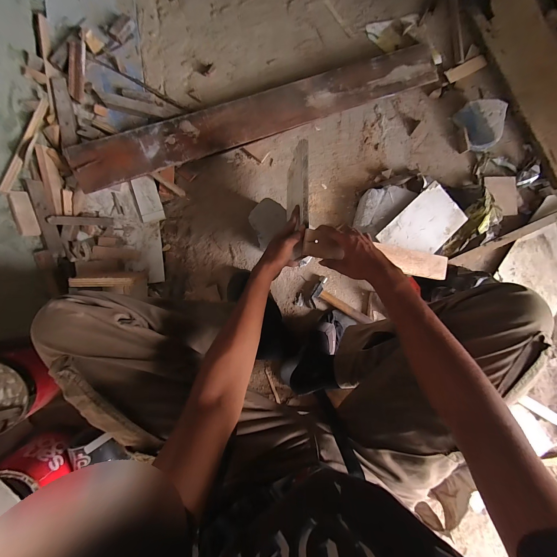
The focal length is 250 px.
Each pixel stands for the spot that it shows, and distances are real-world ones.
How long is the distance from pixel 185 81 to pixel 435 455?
1013 millimetres

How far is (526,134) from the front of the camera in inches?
32.24

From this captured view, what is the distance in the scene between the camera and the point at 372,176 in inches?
30.11

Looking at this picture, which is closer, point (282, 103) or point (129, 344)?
point (129, 344)

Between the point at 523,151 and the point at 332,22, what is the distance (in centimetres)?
75.2

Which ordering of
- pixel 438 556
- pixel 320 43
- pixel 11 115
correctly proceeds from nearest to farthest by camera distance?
pixel 438 556
pixel 11 115
pixel 320 43

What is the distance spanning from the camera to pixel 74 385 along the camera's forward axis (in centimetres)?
33.0

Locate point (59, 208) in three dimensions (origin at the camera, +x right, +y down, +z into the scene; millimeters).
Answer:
(-548, -176, 627)

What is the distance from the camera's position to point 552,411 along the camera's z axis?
79.7cm

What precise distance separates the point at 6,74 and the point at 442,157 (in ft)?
3.910

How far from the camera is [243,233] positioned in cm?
71.4

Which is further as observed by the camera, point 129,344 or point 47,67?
point 47,67

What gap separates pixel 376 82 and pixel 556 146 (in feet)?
2.102

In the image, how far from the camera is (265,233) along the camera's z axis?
2.175 ft

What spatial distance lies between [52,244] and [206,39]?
706 millimetres

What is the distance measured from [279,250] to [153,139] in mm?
468

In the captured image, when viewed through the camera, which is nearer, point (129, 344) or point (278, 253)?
point (129, 344)

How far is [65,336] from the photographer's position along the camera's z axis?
0.337 meters

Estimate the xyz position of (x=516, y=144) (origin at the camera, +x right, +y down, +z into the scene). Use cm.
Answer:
(78.8, -44.5, 82.8)

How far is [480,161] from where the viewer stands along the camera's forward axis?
0.810 metres

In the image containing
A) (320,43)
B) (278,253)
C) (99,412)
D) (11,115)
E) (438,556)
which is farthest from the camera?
(320,43)

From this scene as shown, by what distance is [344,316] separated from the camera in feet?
2.390

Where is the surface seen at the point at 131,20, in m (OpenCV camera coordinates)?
(-0.392, -0.690, 0.668)
